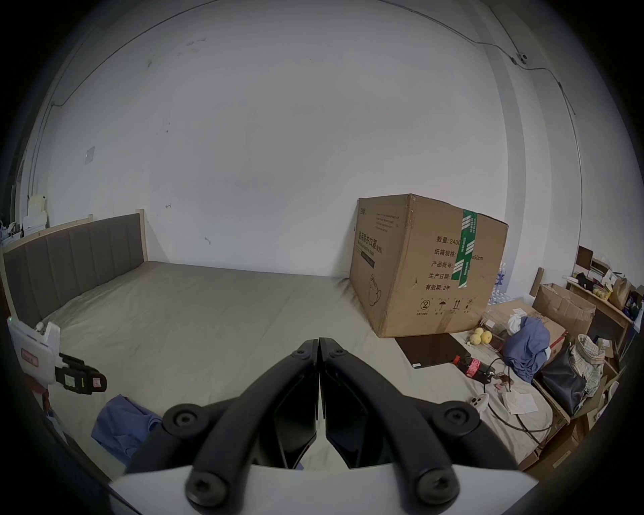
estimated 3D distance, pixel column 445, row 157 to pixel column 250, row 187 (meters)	1.312
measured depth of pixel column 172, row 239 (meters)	1.061
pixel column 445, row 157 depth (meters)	1.025
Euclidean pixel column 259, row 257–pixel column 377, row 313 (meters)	0.787
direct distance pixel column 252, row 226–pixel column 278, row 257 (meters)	0.252
